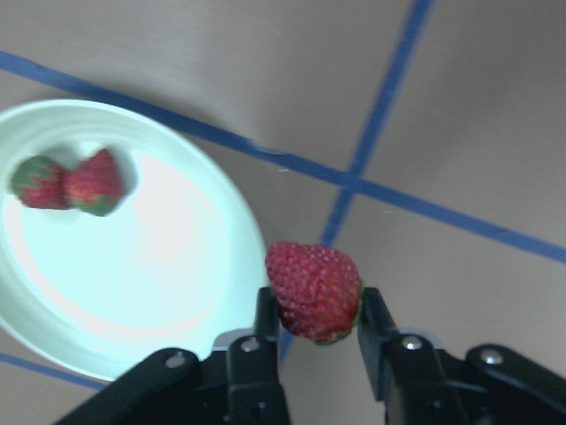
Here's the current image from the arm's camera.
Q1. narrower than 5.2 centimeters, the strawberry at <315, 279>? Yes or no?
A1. Yes

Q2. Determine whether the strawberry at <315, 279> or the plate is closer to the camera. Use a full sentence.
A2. Comparing the strawberry at <315, 279> and the plate, the smaller distance from the camera belongs to the strawberry.

